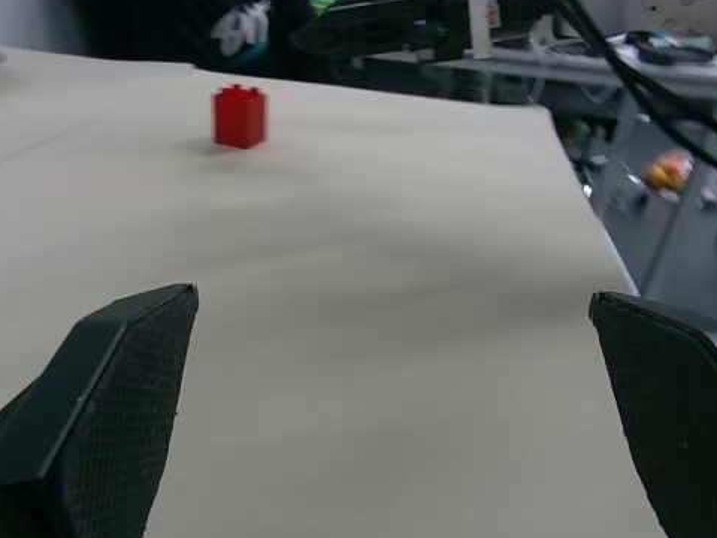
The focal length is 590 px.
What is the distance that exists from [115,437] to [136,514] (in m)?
0.013

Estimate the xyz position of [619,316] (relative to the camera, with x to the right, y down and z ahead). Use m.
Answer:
(0.041, 0.007, 0.094)

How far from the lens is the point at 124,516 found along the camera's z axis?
0.071m

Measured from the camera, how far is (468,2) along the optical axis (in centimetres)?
29.9

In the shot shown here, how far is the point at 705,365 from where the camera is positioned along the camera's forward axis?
0.073m

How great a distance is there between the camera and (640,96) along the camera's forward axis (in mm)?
316

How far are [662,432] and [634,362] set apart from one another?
0.040 feet

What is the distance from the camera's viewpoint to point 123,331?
0.074 m

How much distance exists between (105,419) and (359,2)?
0.309 metres

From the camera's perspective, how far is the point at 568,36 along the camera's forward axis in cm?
30.7

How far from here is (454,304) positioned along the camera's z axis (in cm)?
27.3

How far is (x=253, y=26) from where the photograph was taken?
3.086 ft

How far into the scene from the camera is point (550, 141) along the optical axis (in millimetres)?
534

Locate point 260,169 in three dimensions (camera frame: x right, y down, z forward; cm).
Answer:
(-6.9, -7.0, 41.7)

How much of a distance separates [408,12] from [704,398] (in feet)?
0.935

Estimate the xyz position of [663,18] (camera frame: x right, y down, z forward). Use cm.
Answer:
(15.5, -12.7, 29.7)
